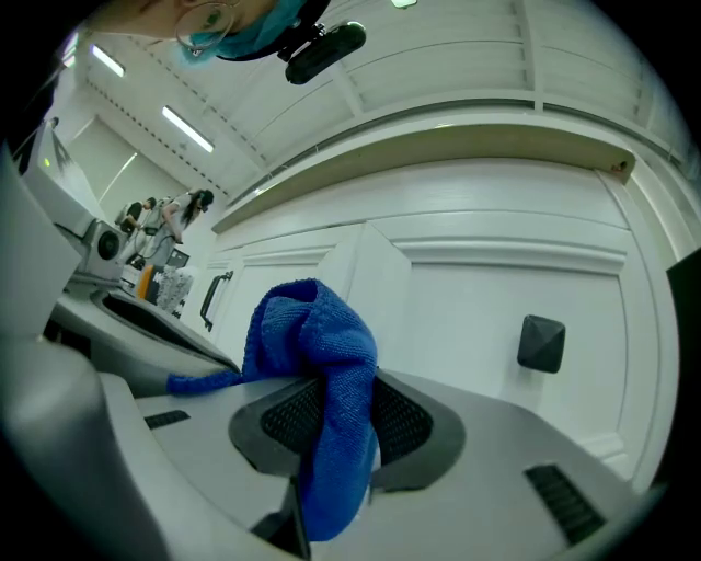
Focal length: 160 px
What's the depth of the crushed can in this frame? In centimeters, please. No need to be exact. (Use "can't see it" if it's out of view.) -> can't see it
